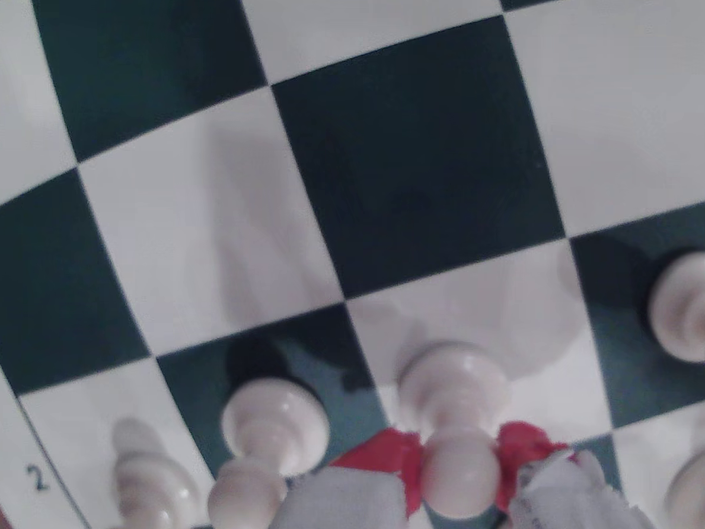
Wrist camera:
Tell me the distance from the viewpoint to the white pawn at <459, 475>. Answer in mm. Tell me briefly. The camera is 97 mm from the white pawn at <459, 475>.
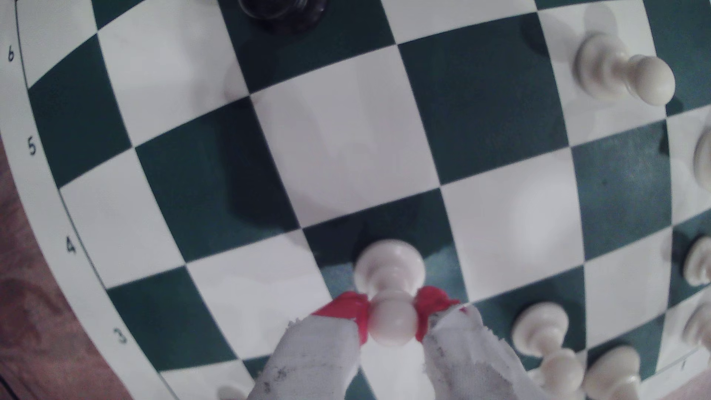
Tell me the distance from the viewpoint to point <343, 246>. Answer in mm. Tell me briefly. The camera is 120 mm from point <343, 246>.
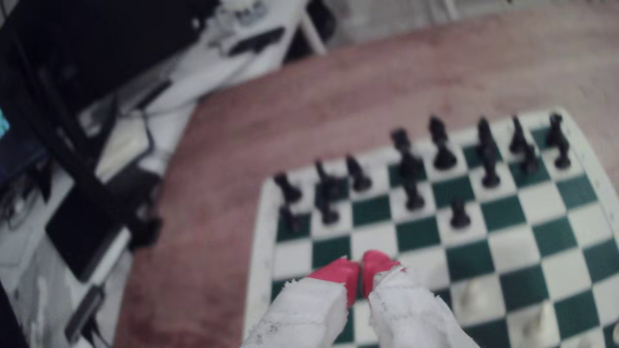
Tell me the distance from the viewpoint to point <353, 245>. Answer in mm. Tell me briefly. The camera is 307 mm from point <353, 245>.
